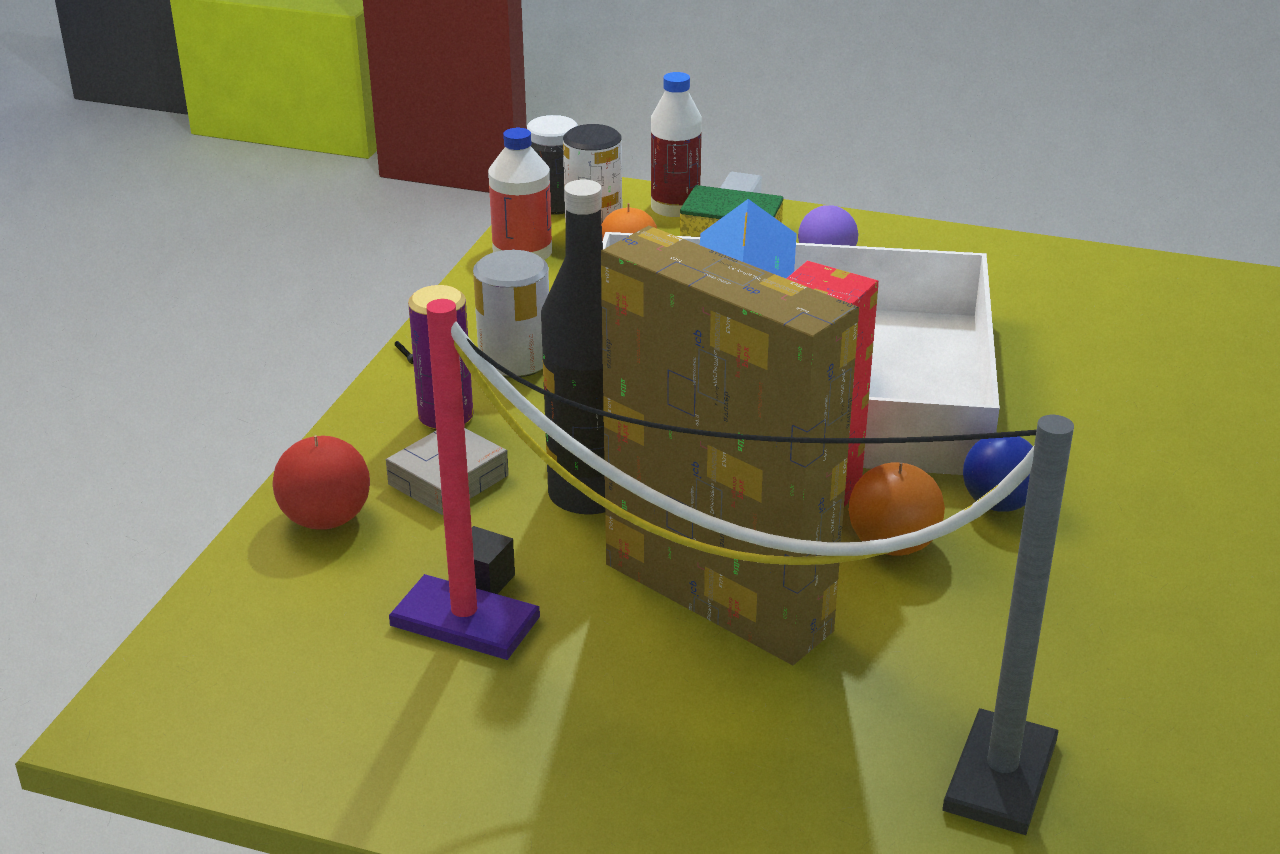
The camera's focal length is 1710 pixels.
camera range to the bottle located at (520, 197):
1.87 m
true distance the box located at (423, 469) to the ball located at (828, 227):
0.58 m
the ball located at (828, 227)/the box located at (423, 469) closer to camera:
The box
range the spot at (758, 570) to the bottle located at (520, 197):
0.69 m
